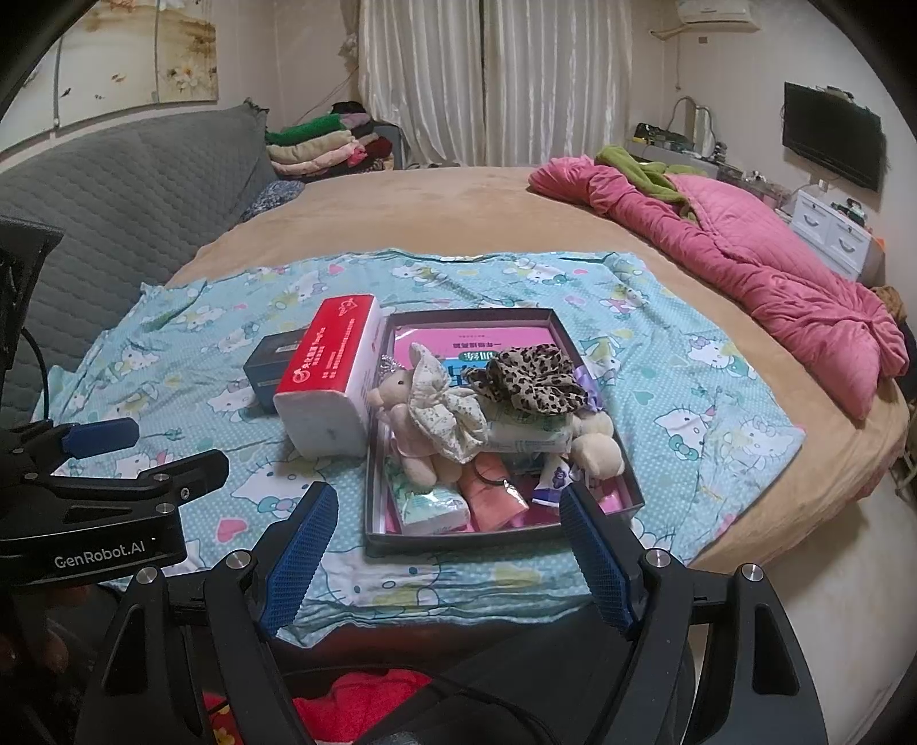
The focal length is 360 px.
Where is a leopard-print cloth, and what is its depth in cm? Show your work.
Position in the image: (501, 381)
Endpoints: (474, 389), (573, 376)
Size in the image = √((573 - 474)² + (389 - 376)²) = 100 px
True size ≈ 8.0 cm
Depth = focal length × true size / size in the image = 360 × 8.0 / 100 = 28.8 cm
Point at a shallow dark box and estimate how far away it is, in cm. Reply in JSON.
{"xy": [272, 355], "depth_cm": 36.7}
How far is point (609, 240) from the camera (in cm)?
77.3
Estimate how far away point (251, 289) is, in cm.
63.2
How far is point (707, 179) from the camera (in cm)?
82.2
